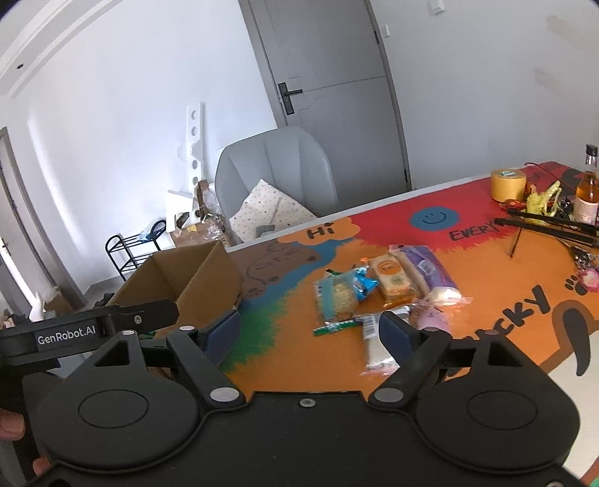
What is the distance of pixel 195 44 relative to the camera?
1449 mm

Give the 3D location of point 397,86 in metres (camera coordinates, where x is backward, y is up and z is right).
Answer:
(-1.642, 1.119, 0.624)

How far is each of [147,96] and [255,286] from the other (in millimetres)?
1943

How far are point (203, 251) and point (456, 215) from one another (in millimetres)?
441

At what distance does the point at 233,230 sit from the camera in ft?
3.473

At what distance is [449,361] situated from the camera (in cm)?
8.1

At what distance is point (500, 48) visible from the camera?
61.2 cm

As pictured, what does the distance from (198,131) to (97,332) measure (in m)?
1.911

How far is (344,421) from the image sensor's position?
1.94 inches

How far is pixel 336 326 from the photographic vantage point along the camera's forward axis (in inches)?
12.77

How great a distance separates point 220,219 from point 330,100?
1107mm

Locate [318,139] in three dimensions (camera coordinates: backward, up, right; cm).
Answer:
(-187.3, 75.9, 7.7)

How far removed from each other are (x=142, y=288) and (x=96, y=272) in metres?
2.601

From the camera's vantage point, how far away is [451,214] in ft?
1.549

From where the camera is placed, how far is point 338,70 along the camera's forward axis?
164.1 cm

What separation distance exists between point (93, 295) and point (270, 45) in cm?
270.9

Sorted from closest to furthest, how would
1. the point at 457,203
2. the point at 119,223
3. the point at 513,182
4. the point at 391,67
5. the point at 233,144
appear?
the point at 513,182 < the point at 457,203 < the point at 233,144 < the point at 391,67 < the point at 119,223

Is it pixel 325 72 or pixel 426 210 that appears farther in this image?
pixel 325 72

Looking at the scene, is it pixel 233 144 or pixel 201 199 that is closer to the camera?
pixel 233 144

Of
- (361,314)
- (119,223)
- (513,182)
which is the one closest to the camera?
(361,314)

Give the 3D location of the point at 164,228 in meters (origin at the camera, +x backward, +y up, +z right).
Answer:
(-1.870, 0.143, -1.047)

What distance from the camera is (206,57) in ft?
4.957

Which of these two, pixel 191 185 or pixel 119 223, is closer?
pixel 191 185
